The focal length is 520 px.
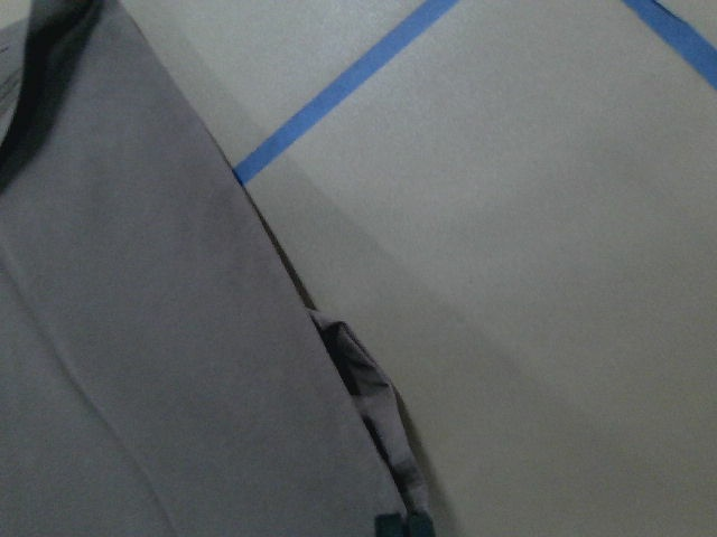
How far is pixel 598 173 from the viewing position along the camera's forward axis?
191 millimetres

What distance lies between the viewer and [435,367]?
199 millimetres

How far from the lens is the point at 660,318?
18.0 cm

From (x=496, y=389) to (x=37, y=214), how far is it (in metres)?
0.232

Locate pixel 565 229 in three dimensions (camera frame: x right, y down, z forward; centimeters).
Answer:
(7.6, -1.4, 19.2)

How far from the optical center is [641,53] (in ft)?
0.627

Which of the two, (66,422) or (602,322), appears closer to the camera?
(602,322)

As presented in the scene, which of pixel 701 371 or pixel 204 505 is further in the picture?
pixel 204 505

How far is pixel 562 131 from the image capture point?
196mm

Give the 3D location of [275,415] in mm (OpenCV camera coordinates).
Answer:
(-35, 61, 212)

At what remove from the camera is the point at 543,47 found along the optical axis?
0.660 feet

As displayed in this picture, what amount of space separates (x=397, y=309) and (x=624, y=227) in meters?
0.088

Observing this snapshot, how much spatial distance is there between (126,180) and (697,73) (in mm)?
241

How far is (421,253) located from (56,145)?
0.628 ft

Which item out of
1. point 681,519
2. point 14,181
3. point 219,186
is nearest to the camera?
point 681,519

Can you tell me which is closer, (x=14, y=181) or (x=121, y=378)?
(x=121, y=378)

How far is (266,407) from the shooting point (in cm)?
21.3

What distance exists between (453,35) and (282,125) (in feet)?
0.266

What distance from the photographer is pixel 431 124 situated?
21.0 cm

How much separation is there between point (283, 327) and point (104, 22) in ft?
0.596

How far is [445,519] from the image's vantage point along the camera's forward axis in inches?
7.57

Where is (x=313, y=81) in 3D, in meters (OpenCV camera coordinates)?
(-0.021, -0.082, 0.227)

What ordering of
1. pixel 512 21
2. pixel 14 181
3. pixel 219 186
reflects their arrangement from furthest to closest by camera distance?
pixel 14 181
pixel 219 186
pixel 512 21
